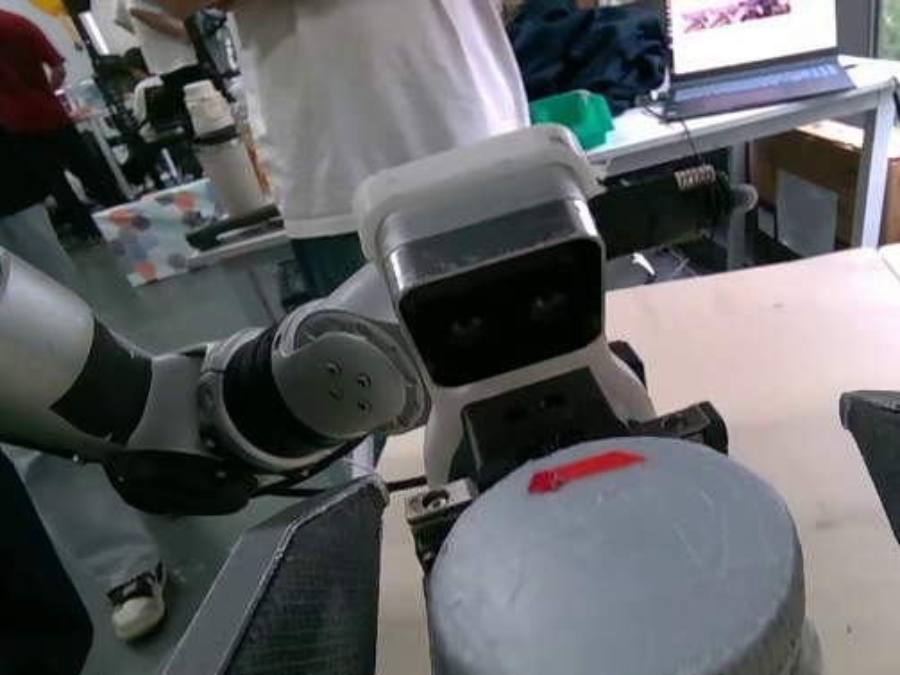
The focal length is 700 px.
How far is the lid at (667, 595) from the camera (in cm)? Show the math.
Real size ~ 4.7 cm
Opposite edges: (429, 611), (802, 586)
Size in the image = sqrt((802 - 429)**2 + (611 - 586)**2) = 374 px
Depth = focal length * real size / size in the image = 700 * 4.7 / 374 = 8.8 cm
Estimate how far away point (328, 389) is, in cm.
26.9
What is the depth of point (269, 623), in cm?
6.8
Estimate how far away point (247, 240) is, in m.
1.17
